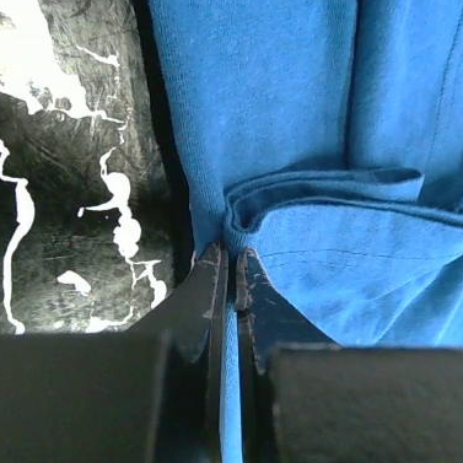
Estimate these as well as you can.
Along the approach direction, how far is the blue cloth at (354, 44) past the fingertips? Approx. 66 mm
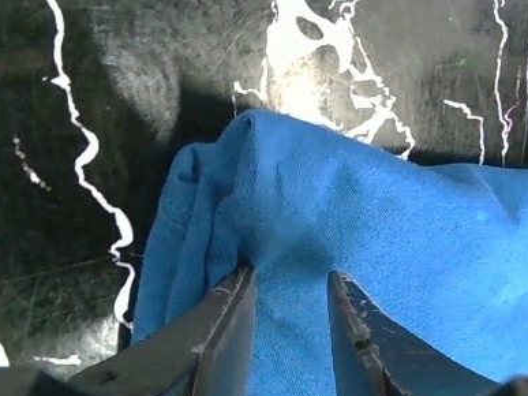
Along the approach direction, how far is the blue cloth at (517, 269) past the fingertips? Approx. 27 mm
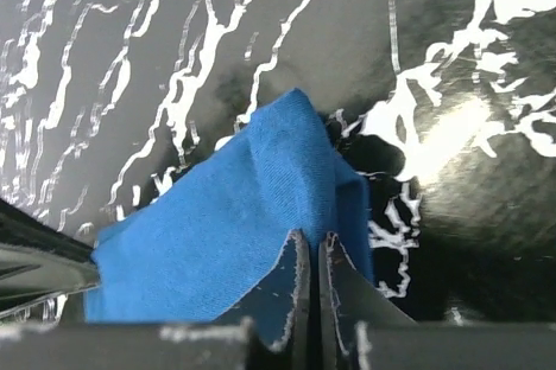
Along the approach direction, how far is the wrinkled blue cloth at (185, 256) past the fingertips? Approx. 24 mm
